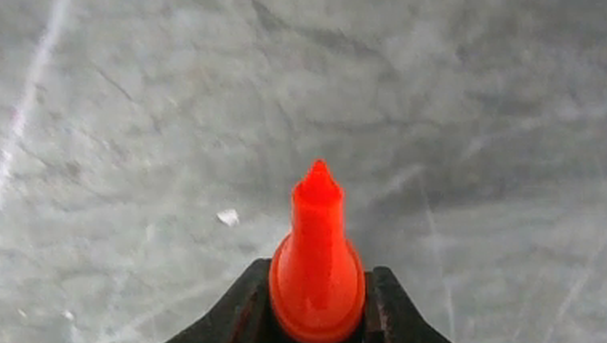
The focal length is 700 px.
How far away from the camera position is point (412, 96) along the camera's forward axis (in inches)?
6.03

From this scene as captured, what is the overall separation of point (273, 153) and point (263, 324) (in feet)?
0.151

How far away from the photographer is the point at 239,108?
152 mm

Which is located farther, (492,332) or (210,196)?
(492,332)

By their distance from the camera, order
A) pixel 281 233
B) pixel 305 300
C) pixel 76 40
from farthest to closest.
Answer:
pixel 281 233
pixel 76 40
pixel 305 300

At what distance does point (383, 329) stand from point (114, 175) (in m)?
0.079

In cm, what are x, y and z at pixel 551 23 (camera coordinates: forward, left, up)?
(14.8, -5.4, 3.2)

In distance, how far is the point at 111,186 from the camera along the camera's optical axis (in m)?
0.158

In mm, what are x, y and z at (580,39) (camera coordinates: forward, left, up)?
(150, -61, 29)

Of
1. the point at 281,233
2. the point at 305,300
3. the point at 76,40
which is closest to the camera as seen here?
the point at 305,300

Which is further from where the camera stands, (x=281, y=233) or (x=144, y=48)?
(x=281, y=233)

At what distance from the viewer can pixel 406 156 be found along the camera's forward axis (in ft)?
0.524

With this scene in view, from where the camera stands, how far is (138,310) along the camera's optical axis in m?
0.174

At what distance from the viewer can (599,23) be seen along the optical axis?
14.8cm

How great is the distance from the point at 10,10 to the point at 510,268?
0.424 feet

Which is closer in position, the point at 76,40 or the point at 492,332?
the point at 76,40

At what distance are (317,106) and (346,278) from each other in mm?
52

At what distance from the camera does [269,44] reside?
14.6cm

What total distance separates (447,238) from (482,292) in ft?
0.068

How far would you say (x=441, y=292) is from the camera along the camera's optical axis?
17.8cm

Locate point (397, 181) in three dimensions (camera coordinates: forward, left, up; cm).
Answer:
(16.3, -2.2, -0.3)

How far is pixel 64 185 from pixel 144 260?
26 millimetres

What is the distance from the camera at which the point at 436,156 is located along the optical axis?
16.0cm
